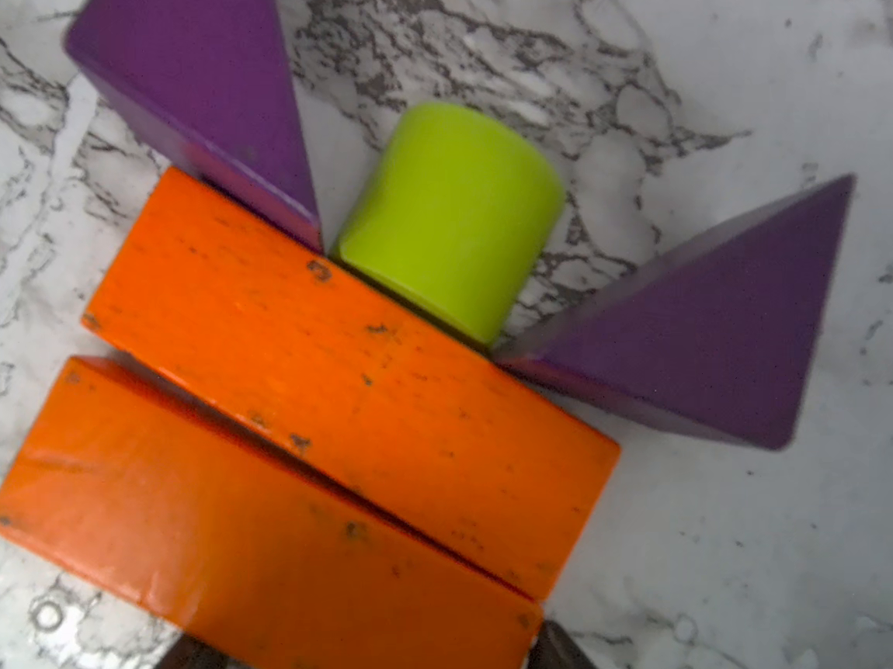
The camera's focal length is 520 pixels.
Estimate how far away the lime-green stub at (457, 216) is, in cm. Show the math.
Physical span ≈ 3.3 cm
Edges: (373, 172), (538, 259)
Span in pixels = √((538 - 373)² + (259 - 172)²) = 187 px
Depth = focal length · physical span / span in pixels = 520 · 3.3 / 187 = 9.2 cm
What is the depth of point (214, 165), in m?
0.077
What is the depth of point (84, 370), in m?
0.083
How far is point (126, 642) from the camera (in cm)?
9.7
